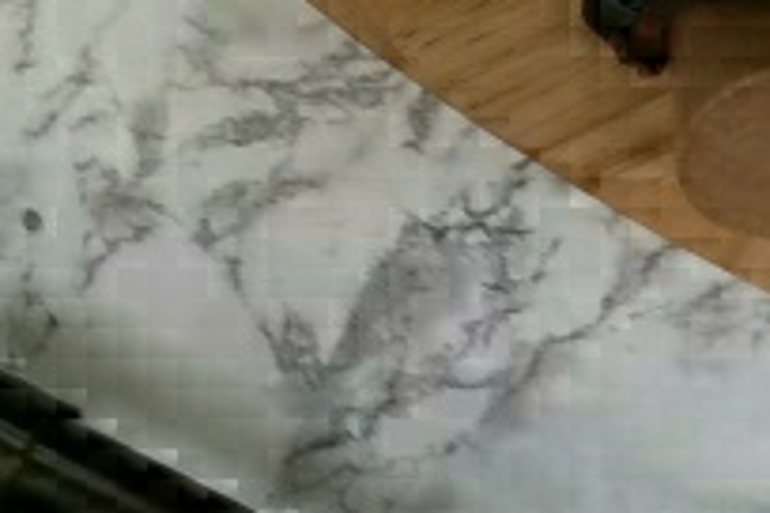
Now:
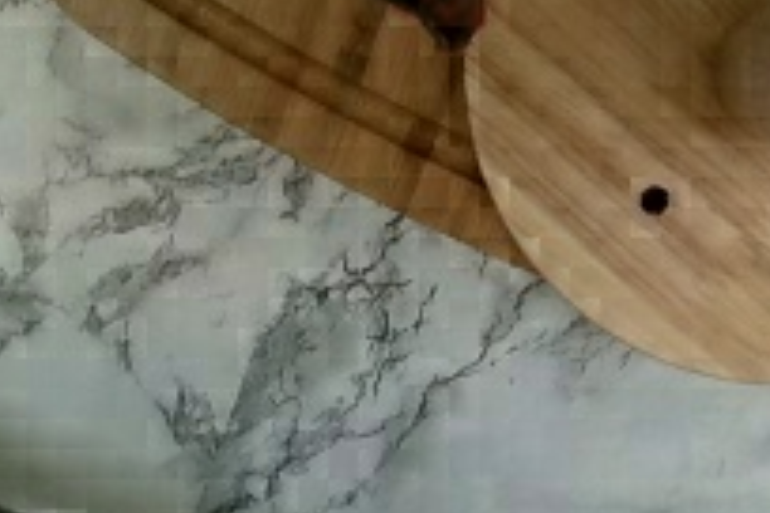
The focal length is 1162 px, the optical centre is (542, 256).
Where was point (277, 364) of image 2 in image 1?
[386, 300]
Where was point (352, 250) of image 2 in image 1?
[475, 191]
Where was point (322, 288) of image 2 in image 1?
[440, 227]
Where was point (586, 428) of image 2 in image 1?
[708, 408]
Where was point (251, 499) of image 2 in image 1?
[349, 437]
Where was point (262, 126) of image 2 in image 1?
[394, 50]
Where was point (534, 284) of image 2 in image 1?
[664, 249]
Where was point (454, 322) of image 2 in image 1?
[575, 279]
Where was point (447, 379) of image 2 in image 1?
[562, 338]
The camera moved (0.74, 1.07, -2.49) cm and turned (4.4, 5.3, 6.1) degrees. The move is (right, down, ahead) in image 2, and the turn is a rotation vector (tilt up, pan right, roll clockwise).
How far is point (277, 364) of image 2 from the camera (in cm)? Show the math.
In image 1: (386, 300)
Lens distortion: small
Without the rotation = (386, 300) rotated by (-4.4, -5.3, -6.1) degrees = (284, 414)
Parallax in y = 414 - 364 = 50 px
Pixels from centre = 414 - 256 = 158 px
Depth = (focal length * move down - pixels from centre * move ahead) / parallax = (1162 * 1.07 - 158 * (-2.49)) / 50 = (1243.34 - (-393.42)) / 50 = 1636.76 / 50 = 32.7 cm
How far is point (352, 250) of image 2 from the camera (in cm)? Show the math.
In image 1: (475, 191)
Lens distortion: small
Without the rotation = (475, 191) rotated by (-4.4, -5.3, -6.1) degrees = (365, 293)
Parallax in y = 293 - 250 = 43 px
Pixels from centre = 293 - 256 = 37 px
Depth = (focal length * move down - pixels from centre * move ahead) / parallax = (1162 * 1.07 - 37 * (-2.49)) / 43 = (1243.34 - (-92.13)) / 43 = 1335.47 / 43 = 31.1 cm
